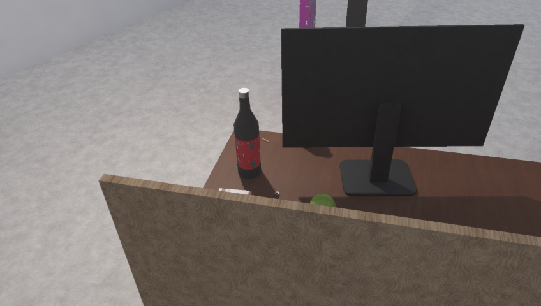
farthest of the point at column 76, row 277 and the bottle at column 247, row 139: the point at column 76, row 277
the monitor at column 392, row 93 depth estimate: 1162 millimeters
the point at column 2, row 240 or the point at column 295, row 109 farther away: the point at column 2, row 240
depth at the point at column 494, row 286: 731 millimeters
